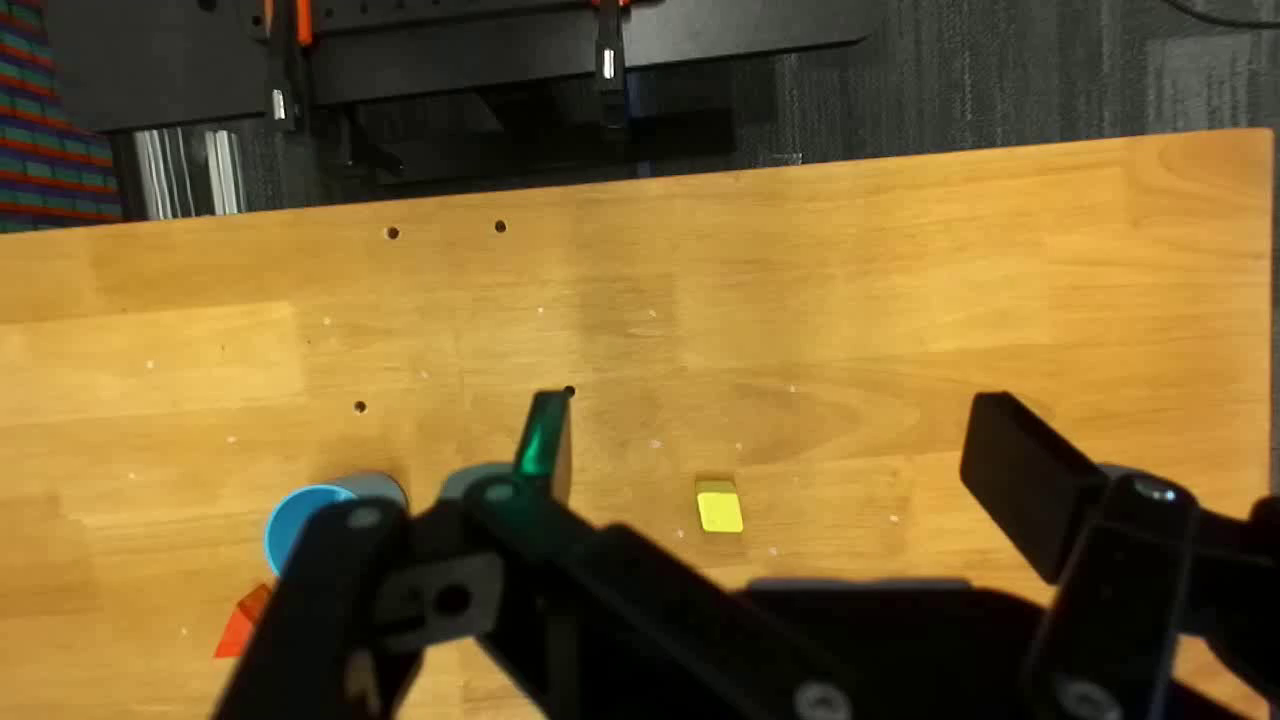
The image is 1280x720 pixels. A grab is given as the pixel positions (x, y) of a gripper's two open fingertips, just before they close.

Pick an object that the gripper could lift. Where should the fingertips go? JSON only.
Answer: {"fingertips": [[683, 506], [753, 503]]}

